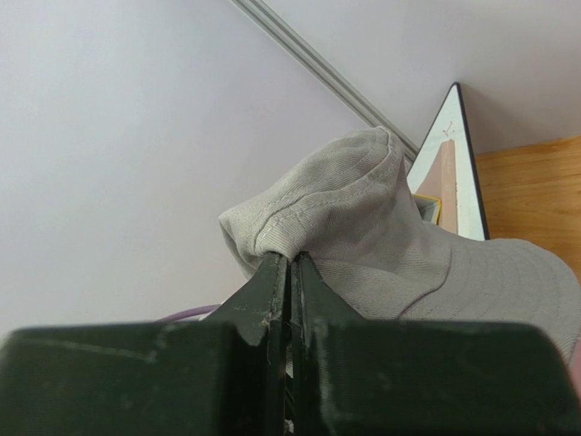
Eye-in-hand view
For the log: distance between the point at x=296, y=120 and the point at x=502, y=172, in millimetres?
448 millimetres

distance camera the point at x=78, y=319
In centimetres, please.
68.4 centimetres

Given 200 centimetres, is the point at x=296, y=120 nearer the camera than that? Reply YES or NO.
YES

